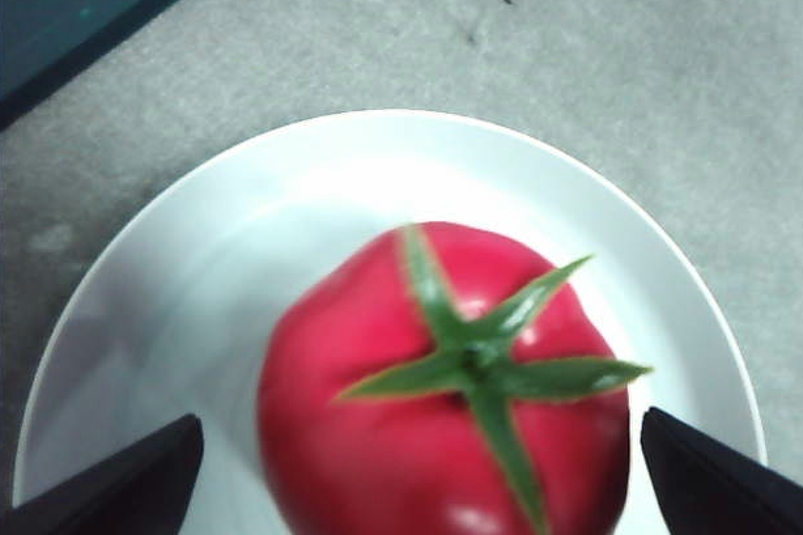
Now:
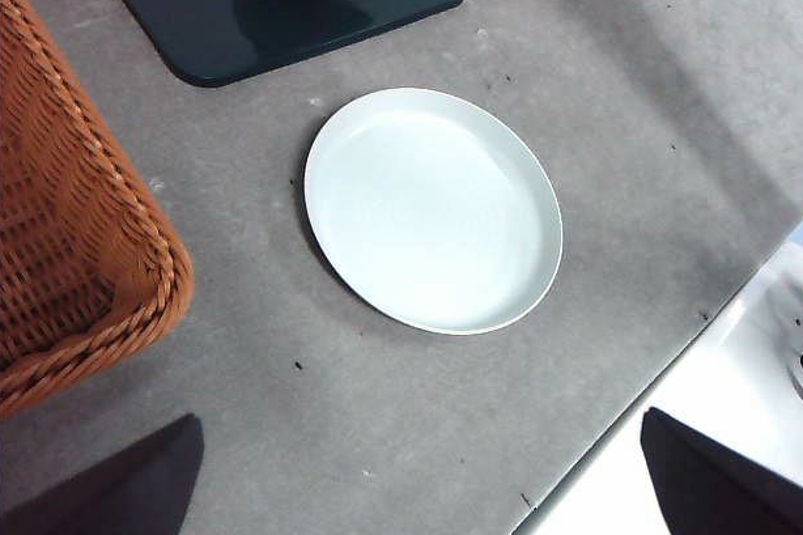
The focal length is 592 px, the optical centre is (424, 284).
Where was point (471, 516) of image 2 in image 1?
out of view
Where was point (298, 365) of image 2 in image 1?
out of view
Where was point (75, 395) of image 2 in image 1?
out of view
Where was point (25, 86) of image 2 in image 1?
out of view
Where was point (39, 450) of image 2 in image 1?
out of view
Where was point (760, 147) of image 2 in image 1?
out of view
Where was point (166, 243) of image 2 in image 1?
out of view
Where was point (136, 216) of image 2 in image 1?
out of view
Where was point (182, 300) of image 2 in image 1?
out of view
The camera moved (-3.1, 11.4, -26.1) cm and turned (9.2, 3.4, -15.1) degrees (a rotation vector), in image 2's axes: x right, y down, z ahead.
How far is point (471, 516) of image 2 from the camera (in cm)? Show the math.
Same point in image 1: out of view, so can't triangulate
Depth ≈ 35.0 cm
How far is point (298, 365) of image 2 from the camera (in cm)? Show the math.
Same point in image 1: out of view, so can't triangulate
Depth ≈ 34.7 cm
